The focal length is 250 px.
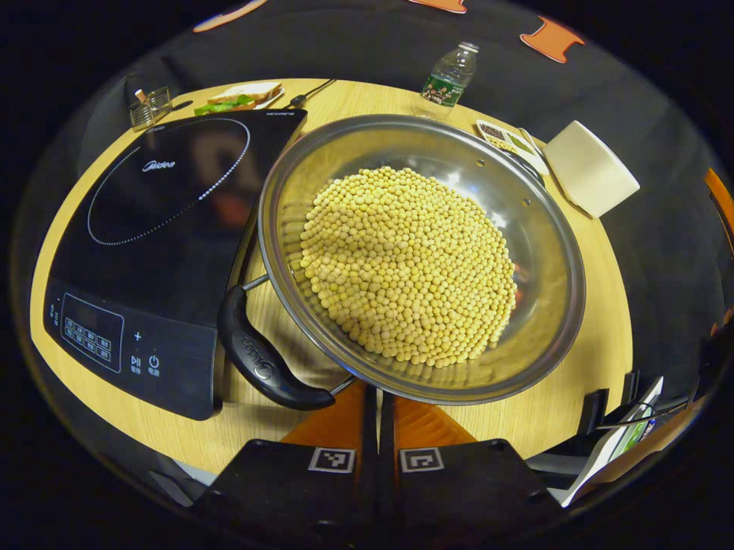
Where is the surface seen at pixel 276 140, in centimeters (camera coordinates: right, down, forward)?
(-8.9, -14.9, 19.3)

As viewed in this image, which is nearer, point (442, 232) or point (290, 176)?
point (290, 176)

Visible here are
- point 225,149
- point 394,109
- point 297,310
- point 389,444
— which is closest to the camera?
point 389,444

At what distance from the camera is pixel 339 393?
0.116 m

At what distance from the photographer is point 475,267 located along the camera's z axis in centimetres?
20.0

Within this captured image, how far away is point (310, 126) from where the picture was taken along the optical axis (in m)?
0.288

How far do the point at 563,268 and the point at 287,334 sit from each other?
0.820ft

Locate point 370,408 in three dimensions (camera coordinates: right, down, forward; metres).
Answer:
(0.001, 0.071, 0.099)

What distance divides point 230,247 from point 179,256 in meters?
0.041

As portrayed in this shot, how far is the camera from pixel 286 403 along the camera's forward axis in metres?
0.084

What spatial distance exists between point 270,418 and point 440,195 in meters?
0.262

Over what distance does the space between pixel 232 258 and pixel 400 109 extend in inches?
17.46

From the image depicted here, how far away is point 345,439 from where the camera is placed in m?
0.075

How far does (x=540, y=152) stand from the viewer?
0.424 meters

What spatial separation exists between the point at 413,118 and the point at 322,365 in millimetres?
253

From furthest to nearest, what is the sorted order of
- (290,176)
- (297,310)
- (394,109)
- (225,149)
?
(394,109)
(225,149)
(290,176)
(297,310)

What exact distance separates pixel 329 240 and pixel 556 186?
0.490 metres

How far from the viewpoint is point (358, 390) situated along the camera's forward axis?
0.119 m

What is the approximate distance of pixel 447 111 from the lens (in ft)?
1.022

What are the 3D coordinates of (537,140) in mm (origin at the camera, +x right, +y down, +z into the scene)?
(502, -461, 491)

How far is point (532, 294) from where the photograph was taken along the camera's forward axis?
0.189 m

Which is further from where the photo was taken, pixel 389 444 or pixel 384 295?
pixel 384 295

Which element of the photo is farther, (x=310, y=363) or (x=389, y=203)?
(x=389, y=203)
